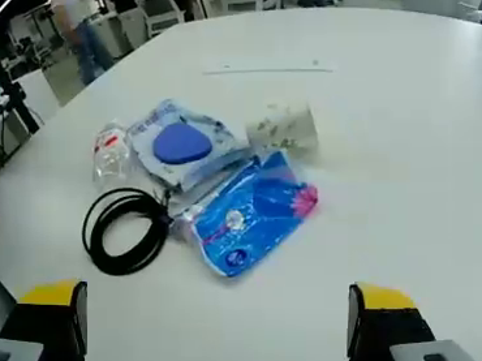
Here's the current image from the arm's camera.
So how far is the paper cup at (287, 128) from the blue disc at (180, 142)?
16.6 cm
Of the blue plastic package at (263, 203) and the blue disc at (180, 142), which sits deeper in the scene?
The blue disc
Measure the width of the blue plastic package at (263, 203) from the image.
8.0 cm
